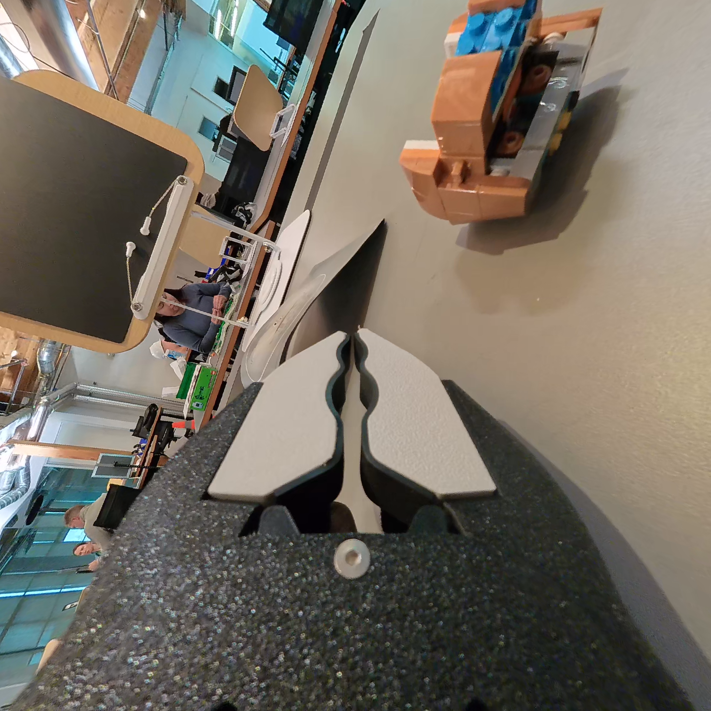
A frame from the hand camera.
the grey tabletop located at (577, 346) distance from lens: 9.5 cm
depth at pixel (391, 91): 29.8 cm
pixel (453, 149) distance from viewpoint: 10.4 cm
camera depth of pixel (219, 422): 8.1 cm
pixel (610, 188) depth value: 10.1 cm
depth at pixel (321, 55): 161.2 cm
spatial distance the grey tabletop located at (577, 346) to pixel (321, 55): 223.2 cm
